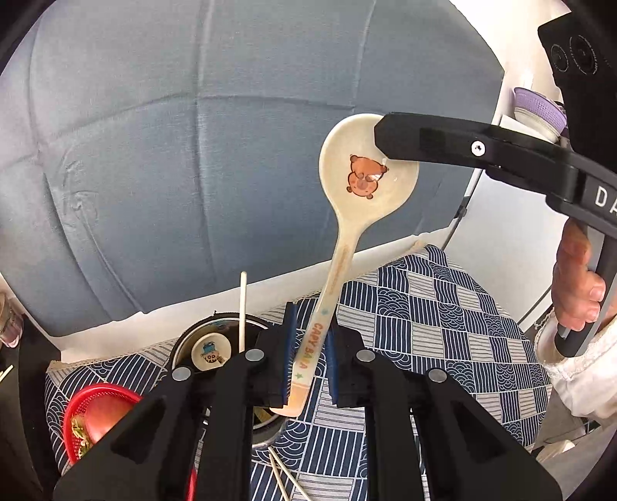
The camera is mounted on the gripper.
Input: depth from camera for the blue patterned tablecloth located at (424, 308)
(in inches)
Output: 17.6 in
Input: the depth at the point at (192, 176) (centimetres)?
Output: 23.7 cm
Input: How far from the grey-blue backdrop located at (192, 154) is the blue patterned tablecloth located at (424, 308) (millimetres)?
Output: 490 mm
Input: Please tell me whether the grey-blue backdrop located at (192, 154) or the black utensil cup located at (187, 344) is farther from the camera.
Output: the grey-blue backdrop
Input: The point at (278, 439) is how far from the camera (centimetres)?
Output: 23.1 cm
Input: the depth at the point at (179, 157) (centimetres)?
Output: 21.4 cm
